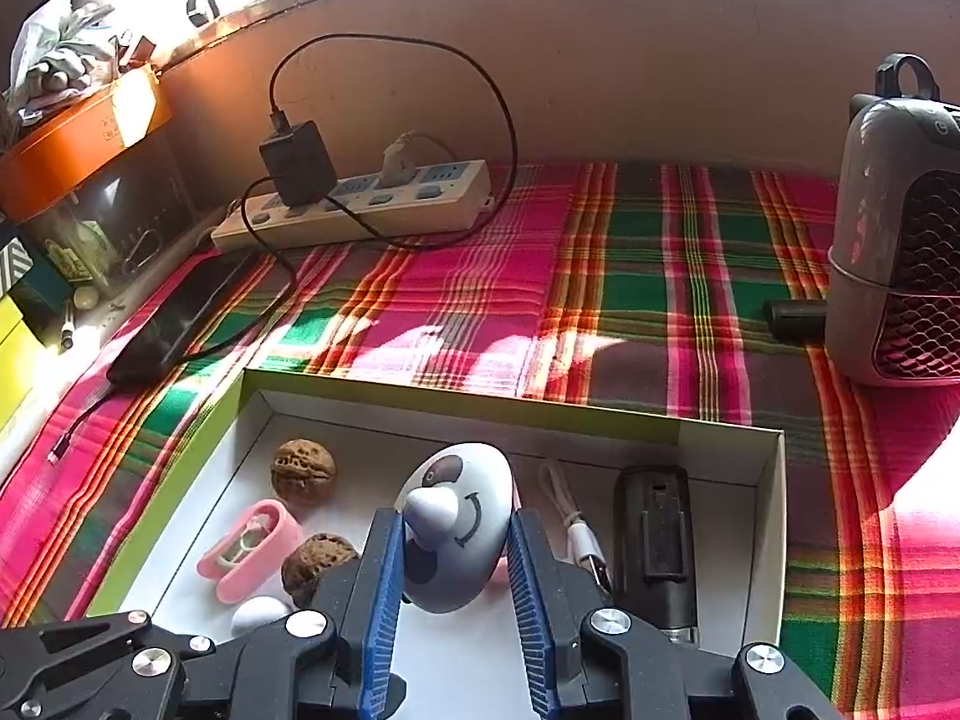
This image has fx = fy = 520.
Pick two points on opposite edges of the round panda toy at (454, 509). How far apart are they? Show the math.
Real size ≈ 4.2 cm
Endpoints: (454, 445), (454, 610)
Apparent size = 610 - 445 = 165 px
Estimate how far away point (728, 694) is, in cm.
6.2
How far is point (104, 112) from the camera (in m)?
0.372
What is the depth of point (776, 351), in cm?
21.6
